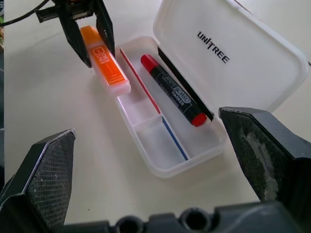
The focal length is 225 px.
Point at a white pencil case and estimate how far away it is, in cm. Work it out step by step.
Location: (245, 57)
Endpoints: (138, 149), (251, 15)
Size in pixels = √((251 − 138)² + (149 − 15)²) = 175 px
Real size ≈ 16.4 cm
Depth = focal length × real size / size in pixels = 225 × 16.4 / 175 = 21.1 cm
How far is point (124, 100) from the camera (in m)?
0.282
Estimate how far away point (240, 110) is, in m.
0.087
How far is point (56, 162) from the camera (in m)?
0.080
